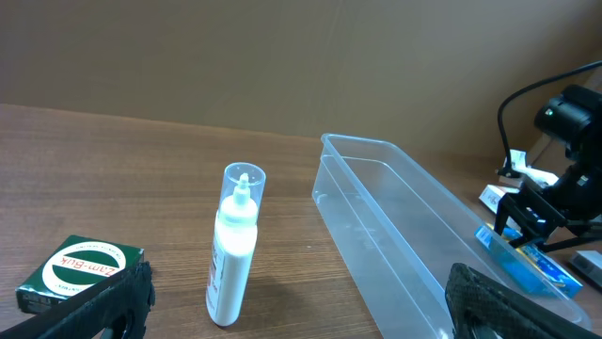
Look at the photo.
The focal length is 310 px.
Input: Given the green box @ (87, 259), is the bottle left or right of it in the image?
(A) right (B) left
Output: A
Input: The container @ (406, 250) must be brought in line with the gripper. Does it move left or right in the image?
(A) right (B) left
Output: B
